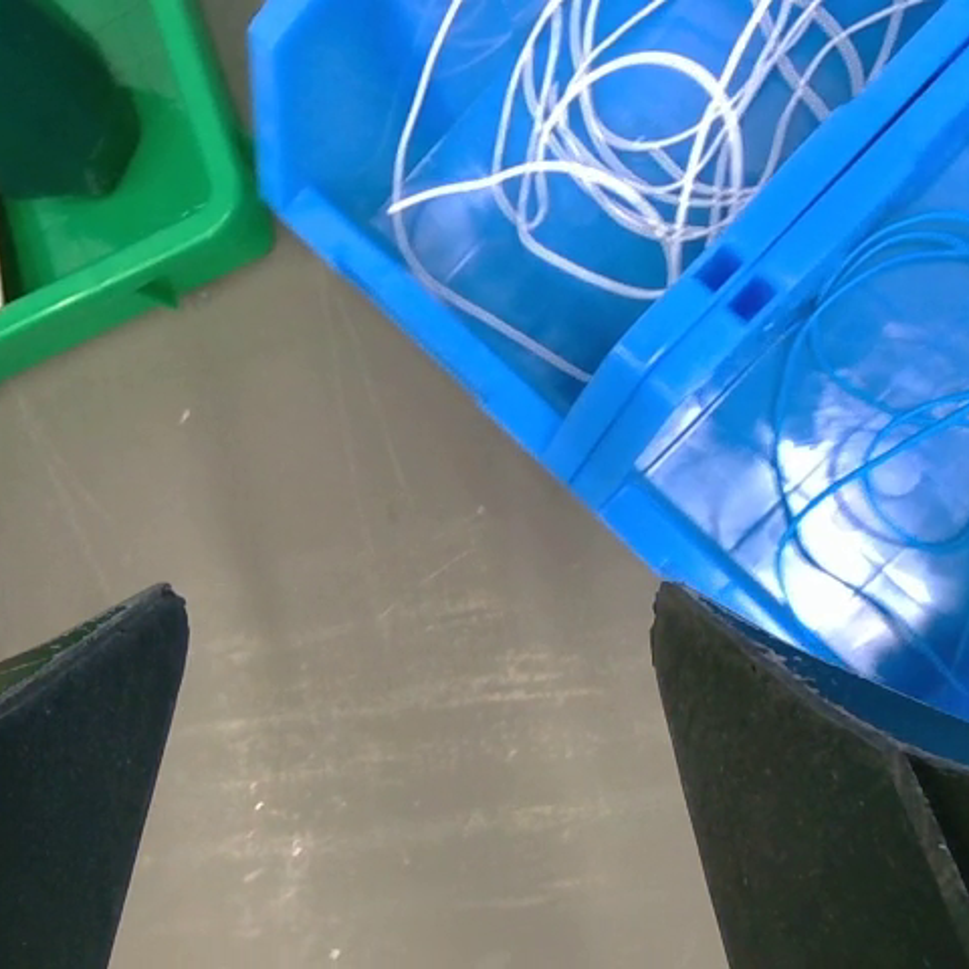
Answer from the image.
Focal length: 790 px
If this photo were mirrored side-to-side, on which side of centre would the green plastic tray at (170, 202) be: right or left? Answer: right
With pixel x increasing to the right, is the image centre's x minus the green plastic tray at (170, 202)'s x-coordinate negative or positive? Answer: positive
